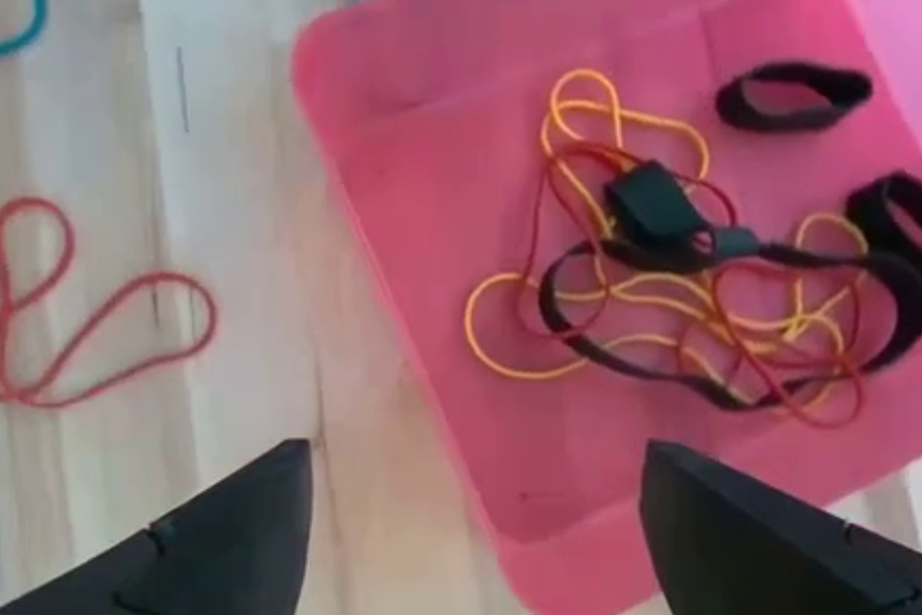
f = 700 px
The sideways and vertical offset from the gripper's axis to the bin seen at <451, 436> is 2mm to the left and 63mm down.
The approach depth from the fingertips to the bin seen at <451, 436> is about 141mm.
